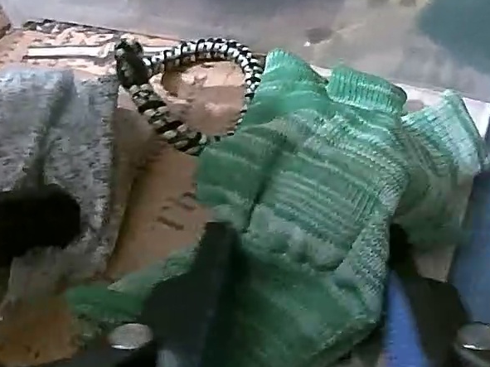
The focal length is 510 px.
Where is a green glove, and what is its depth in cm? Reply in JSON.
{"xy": [313, 181], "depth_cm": 10.8}
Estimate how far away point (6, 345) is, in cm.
11.6
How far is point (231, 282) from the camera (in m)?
0.10
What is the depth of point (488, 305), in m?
0.11
